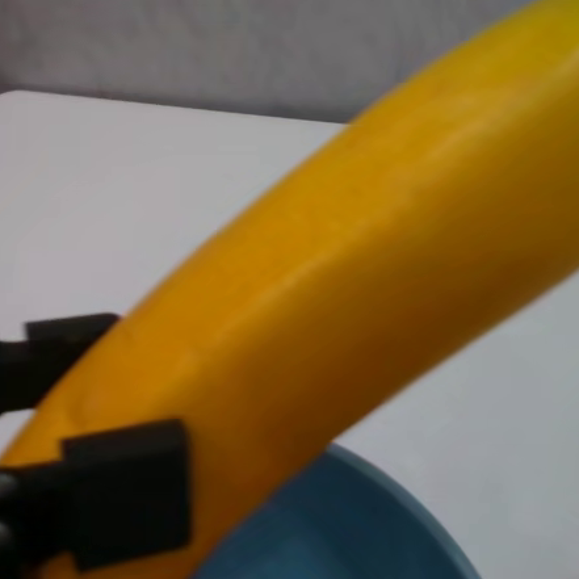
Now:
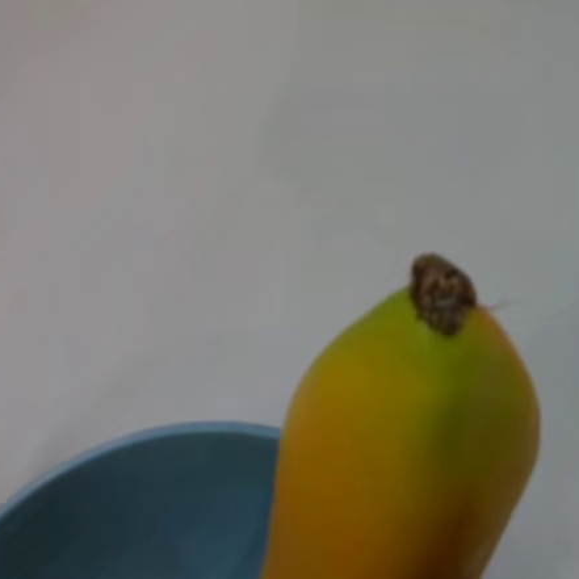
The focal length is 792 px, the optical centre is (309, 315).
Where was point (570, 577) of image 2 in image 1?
out of view
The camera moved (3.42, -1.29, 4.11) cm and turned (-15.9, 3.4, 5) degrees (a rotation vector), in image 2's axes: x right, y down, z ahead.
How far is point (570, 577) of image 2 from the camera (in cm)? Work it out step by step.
Match in image 1: out of view, so can't triangulate
Estimated depth ≈ 23.0 cm
